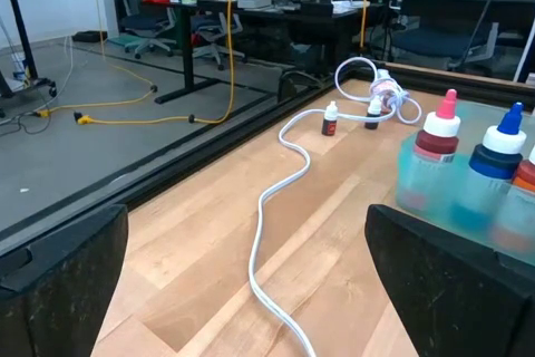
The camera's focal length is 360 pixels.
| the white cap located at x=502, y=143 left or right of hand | Right |
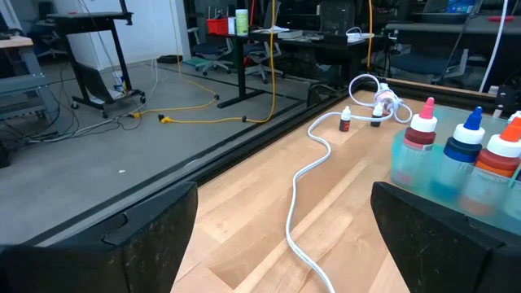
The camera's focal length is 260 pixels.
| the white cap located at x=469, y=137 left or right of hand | Right |
